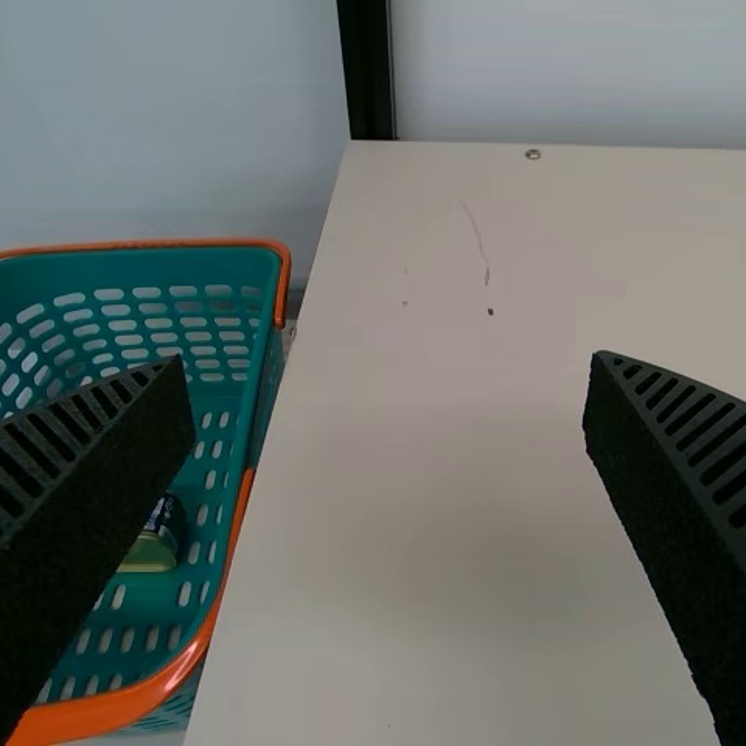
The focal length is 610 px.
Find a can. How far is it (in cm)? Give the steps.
Position in the image: (159, 533)
Edges: (144, 572), (182, 509)
Apparent size = √((182 - 144)² + (572 - 509)²) = 74 px
Real size ≈ 6.1 cm
Depth = focal length · real size / apparent size = 610 · 6.1 / 74 = 50.3 cm
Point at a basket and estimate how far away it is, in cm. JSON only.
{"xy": [249, 264], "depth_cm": 53.3}
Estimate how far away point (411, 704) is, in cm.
25.6
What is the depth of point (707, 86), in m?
0.54
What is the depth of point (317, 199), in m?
0.66
